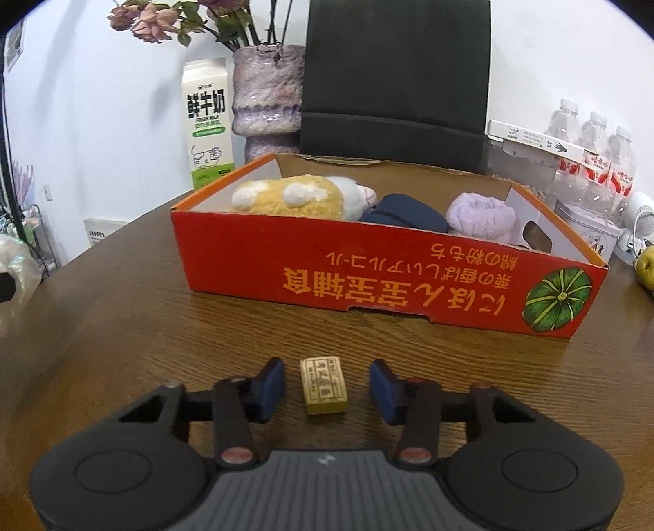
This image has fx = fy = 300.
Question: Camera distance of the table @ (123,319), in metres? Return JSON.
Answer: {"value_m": 0.205}

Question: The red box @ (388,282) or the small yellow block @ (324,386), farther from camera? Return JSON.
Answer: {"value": "red box"}

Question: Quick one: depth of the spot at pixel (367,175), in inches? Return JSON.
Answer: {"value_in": 14.4}

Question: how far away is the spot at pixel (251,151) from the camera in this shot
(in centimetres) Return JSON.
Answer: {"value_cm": 43.5}

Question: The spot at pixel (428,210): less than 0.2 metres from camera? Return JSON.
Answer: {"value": false}

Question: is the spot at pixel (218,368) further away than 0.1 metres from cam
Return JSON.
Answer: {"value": true}

